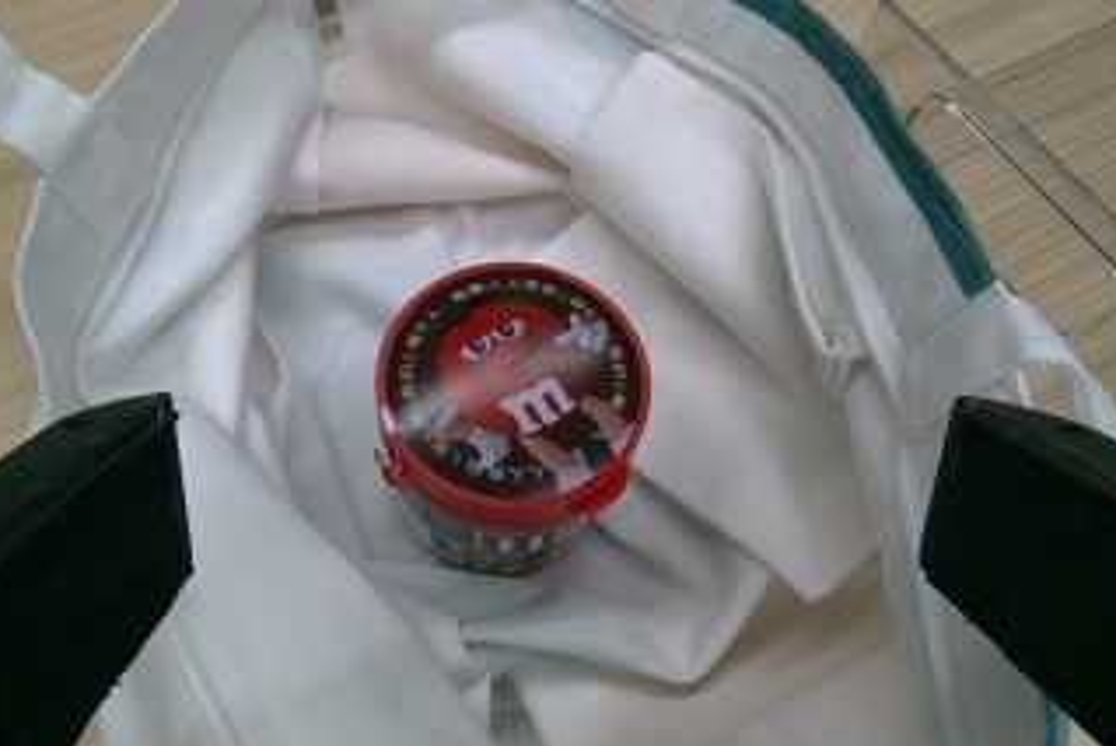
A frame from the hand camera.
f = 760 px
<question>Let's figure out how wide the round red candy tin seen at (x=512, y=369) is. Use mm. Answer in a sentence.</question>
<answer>The real-world width of the round red candy tin seen at (x=512, y=369) is close to 60 mm.</answer>
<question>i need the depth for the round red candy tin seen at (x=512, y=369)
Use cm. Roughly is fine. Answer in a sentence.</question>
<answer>The distance from the camera to the round red candy tin seen at (x=512, y=369) is 17 cm.</answer>
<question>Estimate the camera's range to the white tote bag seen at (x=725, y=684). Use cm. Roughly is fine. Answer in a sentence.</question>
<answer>Seen from the camera, the white tote bag seen at (x=725, y=684) lies at a depth of 21 cm.</answer>
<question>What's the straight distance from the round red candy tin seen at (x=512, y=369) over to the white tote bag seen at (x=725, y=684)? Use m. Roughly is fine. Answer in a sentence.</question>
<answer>The Euclidean distance from the round red candy tin seen at (x=512, y=369) to the white tote bag seen at (x=725, y=684) measures 0.11 m.</answer>
